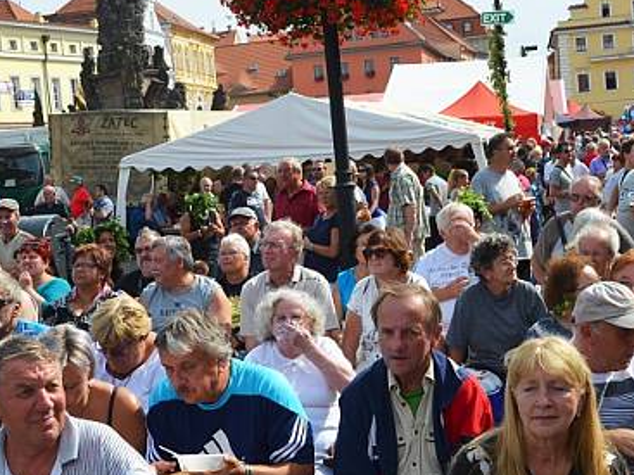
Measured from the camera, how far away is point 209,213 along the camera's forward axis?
16.0m

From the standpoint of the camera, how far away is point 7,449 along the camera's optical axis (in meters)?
4.32

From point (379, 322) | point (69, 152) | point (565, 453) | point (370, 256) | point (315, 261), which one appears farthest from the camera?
point (69, 152)

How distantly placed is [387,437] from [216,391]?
825 millimetres

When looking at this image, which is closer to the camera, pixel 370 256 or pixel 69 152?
pixel 370 256

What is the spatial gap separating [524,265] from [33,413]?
9.46m

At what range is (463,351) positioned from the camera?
7.67m

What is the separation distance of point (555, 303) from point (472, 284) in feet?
4.29

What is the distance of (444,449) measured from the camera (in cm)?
507

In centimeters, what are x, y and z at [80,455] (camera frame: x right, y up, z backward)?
(-74, -68, -424)

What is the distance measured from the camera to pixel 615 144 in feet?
100

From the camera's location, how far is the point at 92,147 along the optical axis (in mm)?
28882

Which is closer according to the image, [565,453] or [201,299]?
[565,453]

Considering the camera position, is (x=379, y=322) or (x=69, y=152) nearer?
(x=379, y=322)

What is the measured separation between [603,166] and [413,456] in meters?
18.9

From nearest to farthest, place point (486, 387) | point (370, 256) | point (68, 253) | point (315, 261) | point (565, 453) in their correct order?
point (565, 453), point (486, 387), point (370, 256), point (315, 261), point (68, 253)

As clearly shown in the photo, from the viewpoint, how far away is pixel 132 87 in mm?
35131

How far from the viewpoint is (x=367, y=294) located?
26.8 feet

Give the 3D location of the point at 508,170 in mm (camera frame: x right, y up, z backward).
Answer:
(1840, 646, -13215)

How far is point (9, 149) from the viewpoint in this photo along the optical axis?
40.4 metres

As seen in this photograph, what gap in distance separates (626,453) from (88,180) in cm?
2500

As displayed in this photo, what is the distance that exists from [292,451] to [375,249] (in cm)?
276

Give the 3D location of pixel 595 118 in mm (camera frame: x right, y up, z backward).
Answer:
(13843, 5933, -68780)
